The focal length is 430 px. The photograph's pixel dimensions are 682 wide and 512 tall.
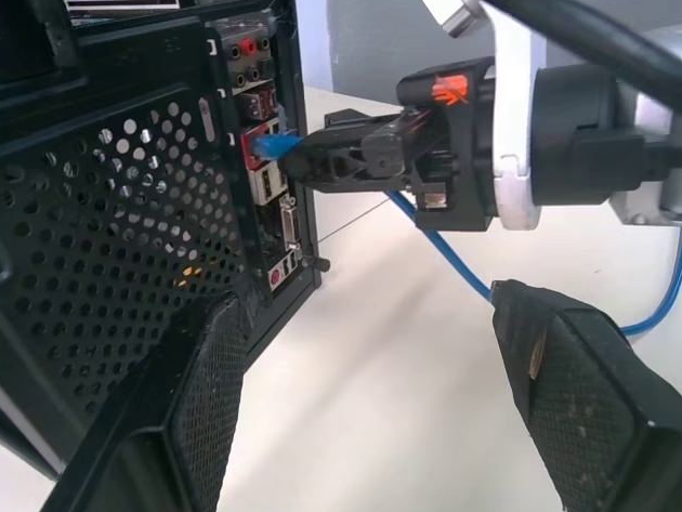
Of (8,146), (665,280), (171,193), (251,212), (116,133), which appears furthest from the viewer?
(665,280)

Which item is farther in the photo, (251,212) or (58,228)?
(251,212)

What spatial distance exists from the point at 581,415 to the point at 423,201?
10.0 cm

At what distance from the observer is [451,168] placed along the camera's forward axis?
144mm

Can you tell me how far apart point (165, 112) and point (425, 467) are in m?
0.195

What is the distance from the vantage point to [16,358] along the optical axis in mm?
135

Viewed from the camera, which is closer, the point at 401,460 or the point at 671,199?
the point at 671,199

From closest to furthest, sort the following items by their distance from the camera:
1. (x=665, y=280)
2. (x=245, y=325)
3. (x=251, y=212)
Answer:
(x=245, y=325) → (x=251, y=212) → (x=665, y=280)

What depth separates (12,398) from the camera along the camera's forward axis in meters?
0.136

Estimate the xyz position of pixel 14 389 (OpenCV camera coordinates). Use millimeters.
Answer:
(-106, 43, 136)

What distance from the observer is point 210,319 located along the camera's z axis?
0.078 metres

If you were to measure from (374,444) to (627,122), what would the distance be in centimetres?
17.5

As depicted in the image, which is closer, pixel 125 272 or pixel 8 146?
pixel 8 146

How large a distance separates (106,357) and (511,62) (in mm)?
177

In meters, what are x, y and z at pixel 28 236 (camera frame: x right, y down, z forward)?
(-0.098, -0.006, 0.131)

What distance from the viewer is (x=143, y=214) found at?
169 millimetres

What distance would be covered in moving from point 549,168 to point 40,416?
18.8cm

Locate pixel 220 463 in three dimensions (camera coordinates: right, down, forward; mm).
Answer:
(-22, 38, 77)

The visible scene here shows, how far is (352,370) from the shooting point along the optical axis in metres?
0.254

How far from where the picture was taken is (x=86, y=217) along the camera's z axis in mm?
147

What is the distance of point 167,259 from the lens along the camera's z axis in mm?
185

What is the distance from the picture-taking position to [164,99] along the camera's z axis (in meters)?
0.165

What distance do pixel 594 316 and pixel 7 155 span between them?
15.4cm
